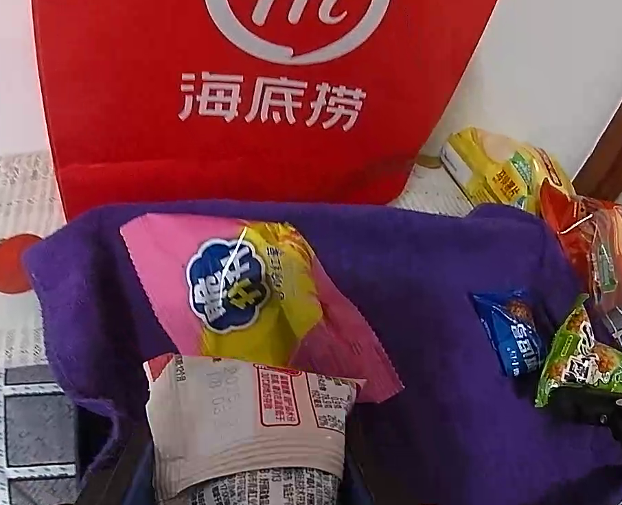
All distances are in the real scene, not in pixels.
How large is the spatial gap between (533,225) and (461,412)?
0.18 m

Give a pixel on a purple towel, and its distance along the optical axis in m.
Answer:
[425, 401], 0.207 m

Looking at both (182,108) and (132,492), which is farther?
(182,108)

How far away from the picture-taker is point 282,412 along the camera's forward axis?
0.10m

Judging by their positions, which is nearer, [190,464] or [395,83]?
[190,464]

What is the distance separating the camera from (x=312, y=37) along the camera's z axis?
7.17 inches

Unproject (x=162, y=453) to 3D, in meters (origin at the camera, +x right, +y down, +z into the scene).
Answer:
(-0.036, 0.049, 0.089)

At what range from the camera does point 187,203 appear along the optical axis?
211mm

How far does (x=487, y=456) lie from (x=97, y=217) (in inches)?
9.38

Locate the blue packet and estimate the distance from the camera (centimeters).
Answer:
(511, 332), 24.8 centimeters

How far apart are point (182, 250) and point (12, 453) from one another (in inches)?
4.56

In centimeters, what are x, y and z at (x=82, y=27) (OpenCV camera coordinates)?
(-9.0, -10.2, 14.2)

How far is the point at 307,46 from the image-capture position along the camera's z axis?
186mm

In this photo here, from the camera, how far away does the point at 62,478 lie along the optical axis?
0.13 meters

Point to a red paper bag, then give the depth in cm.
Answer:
(274, 23), 17.2 cm

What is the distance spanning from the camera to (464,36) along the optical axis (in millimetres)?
203

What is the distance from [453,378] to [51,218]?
0.866ft

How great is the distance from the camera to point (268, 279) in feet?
0.52

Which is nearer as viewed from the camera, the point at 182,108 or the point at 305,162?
the point at 182,108

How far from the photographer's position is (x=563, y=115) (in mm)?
471
